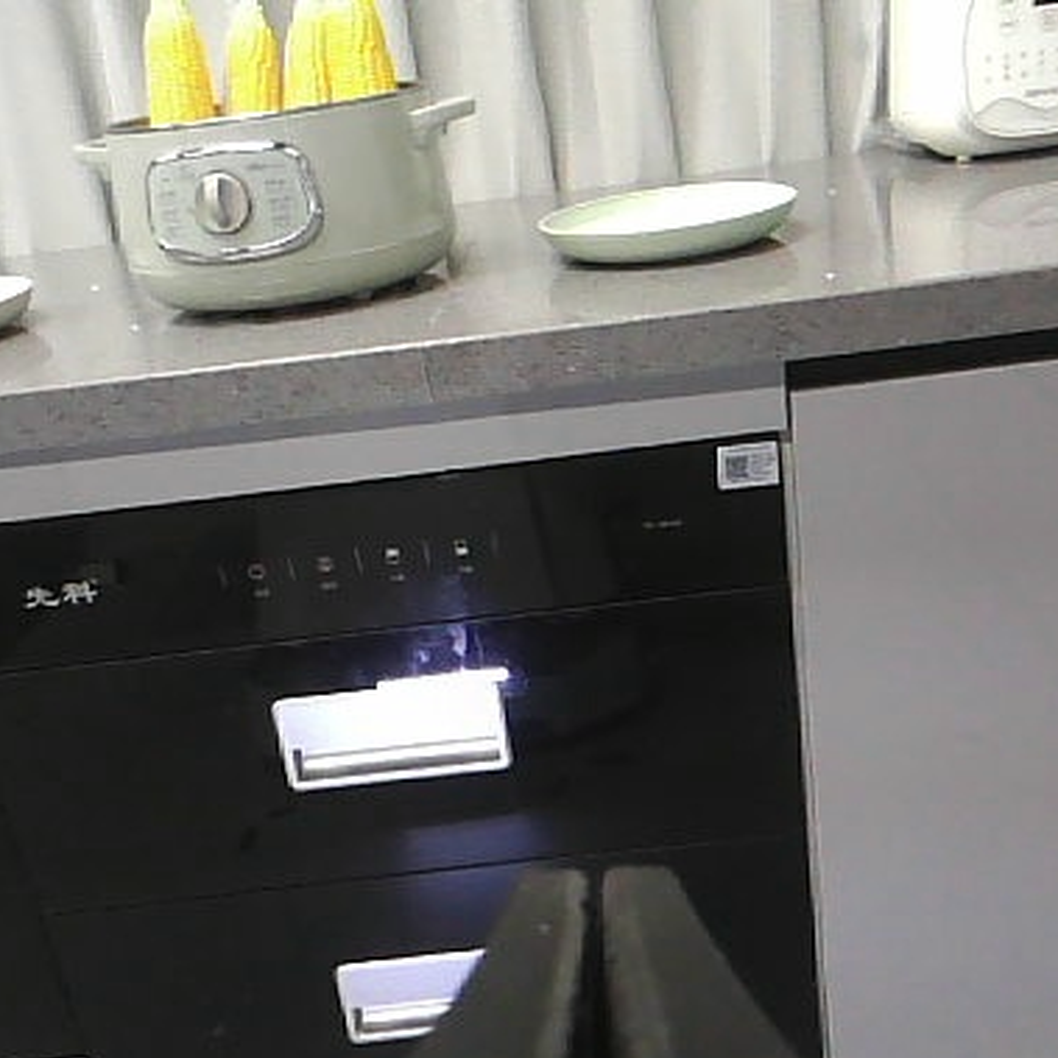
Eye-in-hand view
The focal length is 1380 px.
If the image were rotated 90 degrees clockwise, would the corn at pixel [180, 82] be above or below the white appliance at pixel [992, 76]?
Above.

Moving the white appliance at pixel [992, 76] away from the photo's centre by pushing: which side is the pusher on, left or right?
Left.

